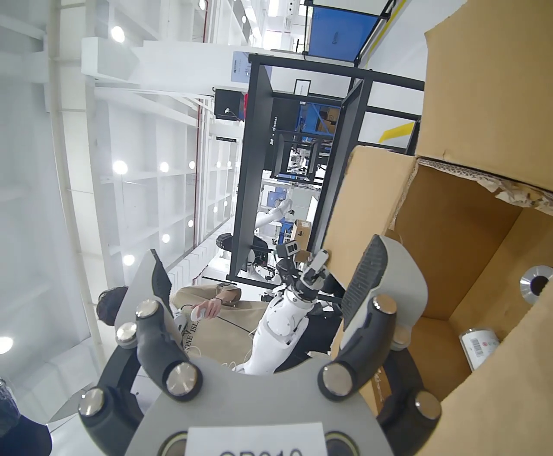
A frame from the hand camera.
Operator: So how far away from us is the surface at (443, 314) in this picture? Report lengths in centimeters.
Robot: 31.0
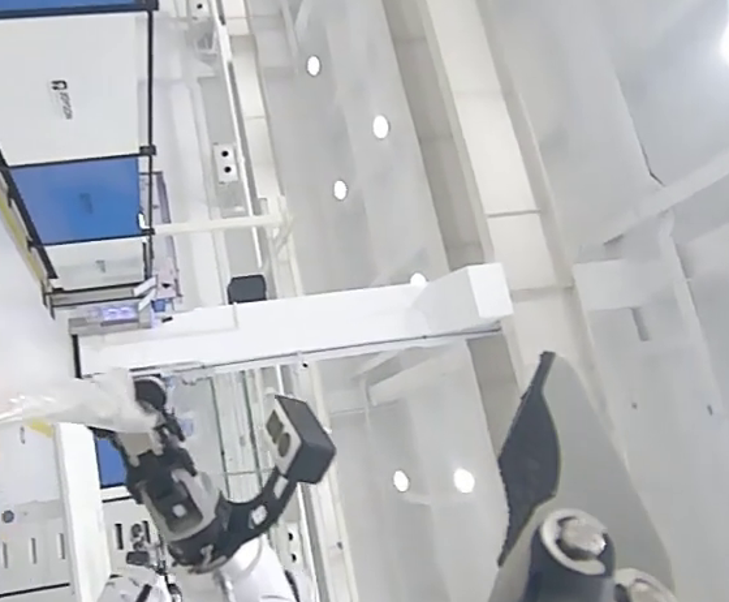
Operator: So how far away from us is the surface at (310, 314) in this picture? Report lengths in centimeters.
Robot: 603.6
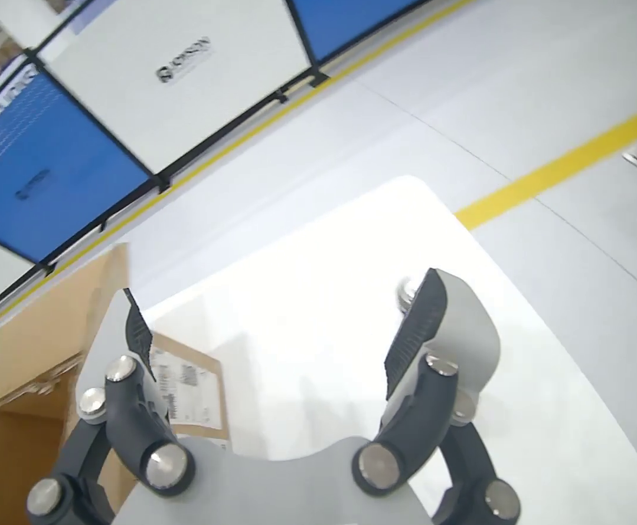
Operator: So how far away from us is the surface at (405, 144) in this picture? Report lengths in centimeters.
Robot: 143.1
